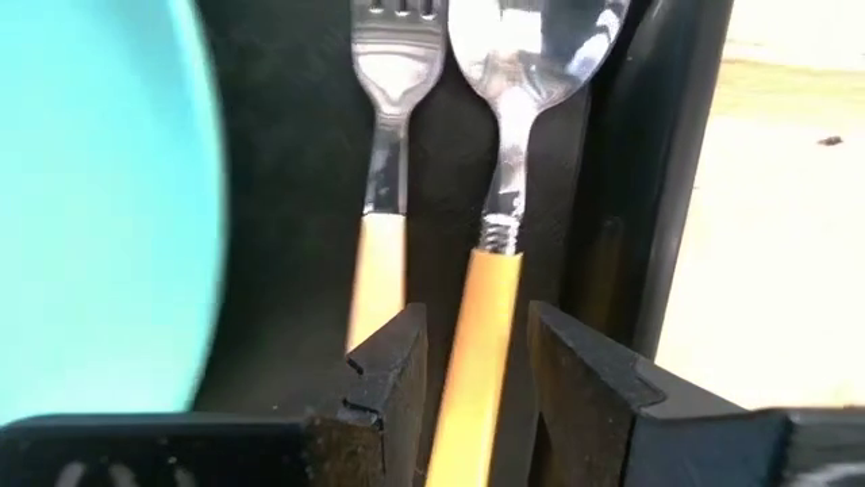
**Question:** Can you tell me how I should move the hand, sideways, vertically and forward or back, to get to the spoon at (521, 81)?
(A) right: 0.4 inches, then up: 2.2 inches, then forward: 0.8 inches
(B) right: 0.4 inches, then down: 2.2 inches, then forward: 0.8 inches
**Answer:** A

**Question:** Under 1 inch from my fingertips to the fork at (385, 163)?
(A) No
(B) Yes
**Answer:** A

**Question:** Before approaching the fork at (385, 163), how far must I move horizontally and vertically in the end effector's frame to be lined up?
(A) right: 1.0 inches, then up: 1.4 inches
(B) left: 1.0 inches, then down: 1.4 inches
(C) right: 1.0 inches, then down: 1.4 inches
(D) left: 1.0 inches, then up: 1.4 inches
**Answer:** D

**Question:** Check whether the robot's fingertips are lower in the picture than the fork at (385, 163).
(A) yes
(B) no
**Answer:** A

